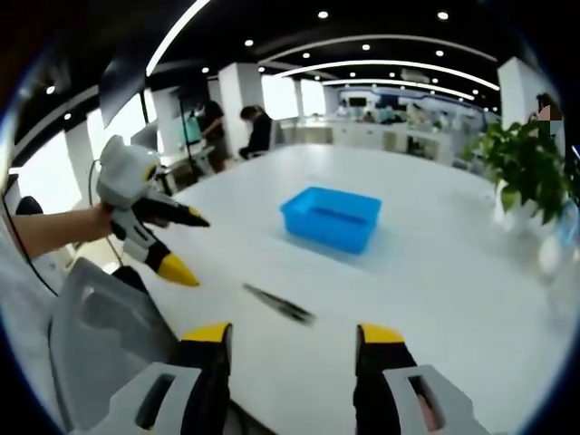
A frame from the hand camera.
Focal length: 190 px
The spot at x=189, y=214 sits 0.23 metres from the camera.
From the lens, the spot at x=348, y=85 is about 3.64 metres away.
The offset in depth of the spot at x=357, y=101 relative to the spot at x=416, y=117 is 0.61 metres.
The spot at x=372, y=269 and the spot at x=357, y=101 are 4.30 metres apart.
The distance between the lens and the spot at x=372, y=269 is 0.29 metres.
Between the spot at x=280, y=66 and the spot at x=395, y=188, the one that comes first in depth is the spot at x=395, y=188.
The Euclidean distance from the spot at x=395, y=188 to the spot at x=348, y=85 measures 4.79 metres.
